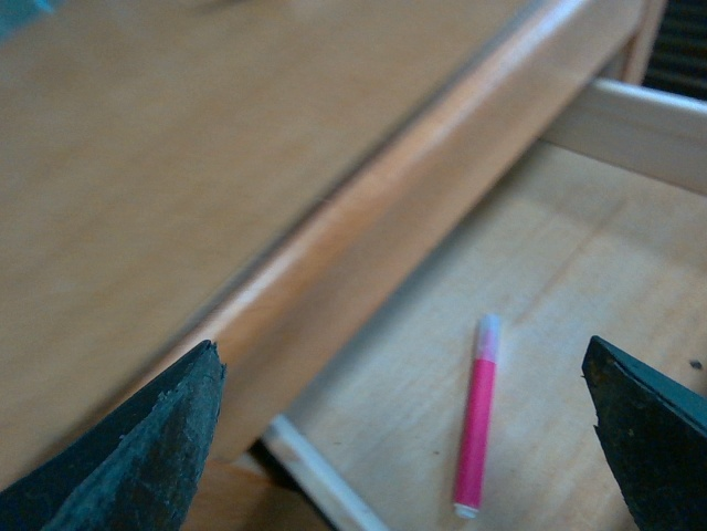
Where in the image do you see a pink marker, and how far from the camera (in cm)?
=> (477, 425), 28.5 cm
